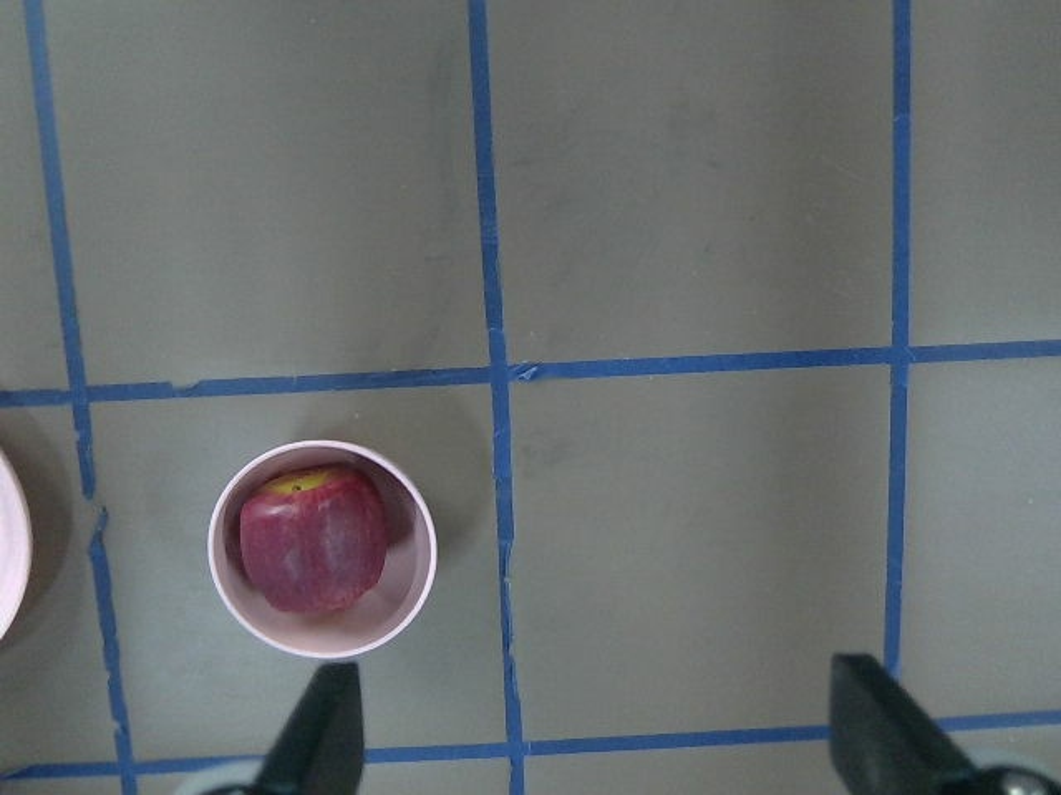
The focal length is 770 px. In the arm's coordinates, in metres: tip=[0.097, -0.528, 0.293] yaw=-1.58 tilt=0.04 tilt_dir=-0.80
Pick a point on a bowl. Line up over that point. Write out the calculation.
Bowl: at (355, 630)
Spot straight below the gripper: (544, 461)
Offset right in the picture ≈ -0.107 m
Offset up in the picture ≈ -0.086 m
Picture right, in the arm's axes = (cos(yaw), sin(yaw)) = (cos(-1.58), sin(-1.58)) = (-0.009, -1.000)
Picture up, in the arm's axes = (-sin(yaw), cos(yaw)) = (1.000, -0.009)
Move = offset right × picture right + offset up × picture up = -0.107 × (-0.009, -1.000) + (-0.086) × (1.000, -0.009) = (-0.085, 0.108) m
Target = tip + move = (0.097, -0.528) + (-0.085, 0.108) = (0.012, -0.420) m
Distance to move = √((-0.085)² + 0.108²) = 0.137 m
Lined up already (within 0.02 m)? 0.137 ≥ 0.02, so no
